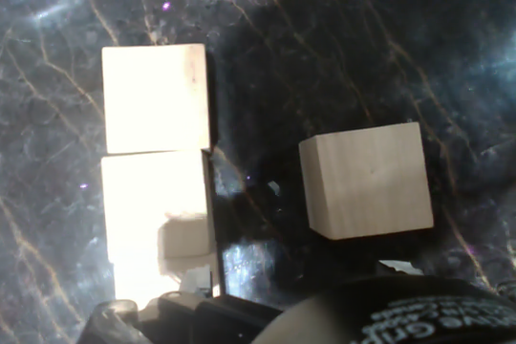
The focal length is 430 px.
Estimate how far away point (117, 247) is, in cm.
24.3
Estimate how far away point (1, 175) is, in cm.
30.3
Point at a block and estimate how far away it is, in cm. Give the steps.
Position in the image: (368, 199)
Edges: (359, 130), (373, 234)
Size in the image = sqrt((373 - 359)^2 + (234 - 130)^2) = 105 px
Actual size: about 5.9 cm
Depth = focal length * actual size / size in the image = 430 * 5.9 / 105 = 24.2 cm
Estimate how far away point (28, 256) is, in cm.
30.2
